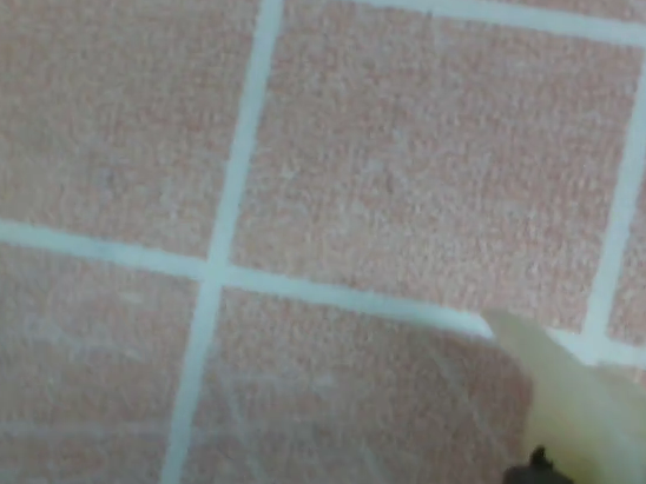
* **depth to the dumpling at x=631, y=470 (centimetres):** 11.3
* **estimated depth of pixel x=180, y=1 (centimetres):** 13.7
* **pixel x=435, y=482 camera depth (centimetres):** 13.6
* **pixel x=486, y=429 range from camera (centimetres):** 13.6
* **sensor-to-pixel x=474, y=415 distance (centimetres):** 13.6
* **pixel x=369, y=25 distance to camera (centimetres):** 13.6
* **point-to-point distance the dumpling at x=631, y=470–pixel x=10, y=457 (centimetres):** 7.6
